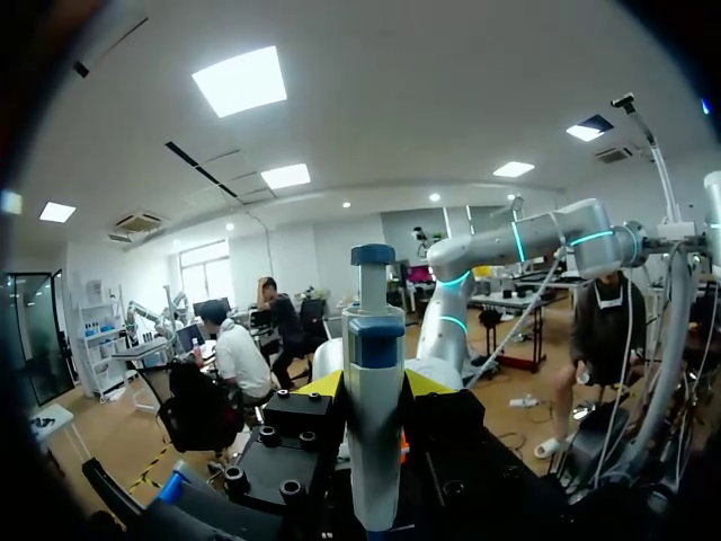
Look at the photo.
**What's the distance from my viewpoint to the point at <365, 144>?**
2.43 m

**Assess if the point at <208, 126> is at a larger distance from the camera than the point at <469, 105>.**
No

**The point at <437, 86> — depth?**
1.43 m

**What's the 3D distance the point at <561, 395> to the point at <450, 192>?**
4.37 m

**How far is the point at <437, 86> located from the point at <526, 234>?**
1.81 m

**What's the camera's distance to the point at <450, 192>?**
4.46 m

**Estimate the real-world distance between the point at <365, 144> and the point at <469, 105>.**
1.26 m

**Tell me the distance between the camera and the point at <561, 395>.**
0.89 m

